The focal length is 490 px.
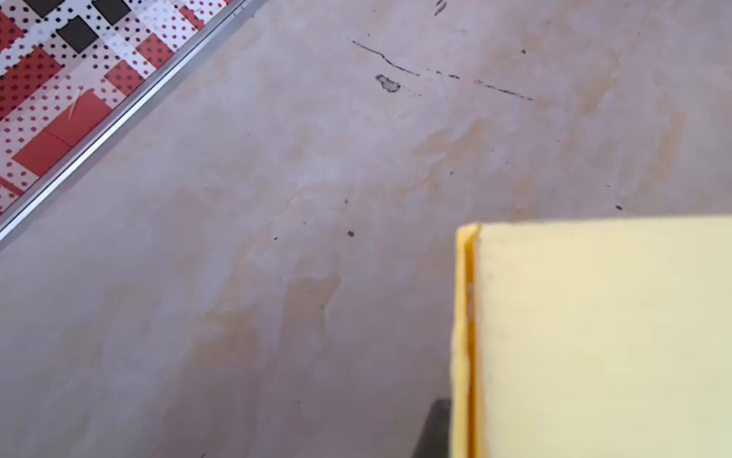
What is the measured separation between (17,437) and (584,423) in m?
0.327

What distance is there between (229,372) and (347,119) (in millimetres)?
153

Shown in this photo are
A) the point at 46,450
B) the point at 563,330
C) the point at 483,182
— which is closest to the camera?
the point at 563,330

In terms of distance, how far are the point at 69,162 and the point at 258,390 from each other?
250 mm

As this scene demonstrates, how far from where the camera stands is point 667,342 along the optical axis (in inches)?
2.43

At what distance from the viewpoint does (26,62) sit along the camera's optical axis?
393 mm

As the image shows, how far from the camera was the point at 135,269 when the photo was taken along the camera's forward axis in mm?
335

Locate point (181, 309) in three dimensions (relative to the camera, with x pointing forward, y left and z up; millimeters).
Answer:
(312, 97, -38)

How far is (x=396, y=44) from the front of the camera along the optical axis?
349 millimetres

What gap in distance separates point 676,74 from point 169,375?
33.2 cm

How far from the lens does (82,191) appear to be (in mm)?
377

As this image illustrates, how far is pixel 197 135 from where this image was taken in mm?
368

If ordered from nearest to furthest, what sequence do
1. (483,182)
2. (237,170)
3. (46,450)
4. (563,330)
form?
(563,330), (483,182), (46,450), (237,170)

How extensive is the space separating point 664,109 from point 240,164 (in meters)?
0.272

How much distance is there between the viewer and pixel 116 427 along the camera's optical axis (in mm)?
295

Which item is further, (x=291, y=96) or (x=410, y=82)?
(x=291, y=96)

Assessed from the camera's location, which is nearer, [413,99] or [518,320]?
[518,320]

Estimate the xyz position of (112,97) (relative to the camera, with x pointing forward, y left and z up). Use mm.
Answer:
(433, 194, 102)

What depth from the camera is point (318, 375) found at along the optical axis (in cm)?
26.9

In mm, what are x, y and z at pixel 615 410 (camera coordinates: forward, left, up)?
(59, -31, -21)

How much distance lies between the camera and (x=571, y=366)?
0.208ft

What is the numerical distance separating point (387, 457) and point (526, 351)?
0.636ft

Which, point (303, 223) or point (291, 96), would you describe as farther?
point (291, 96)
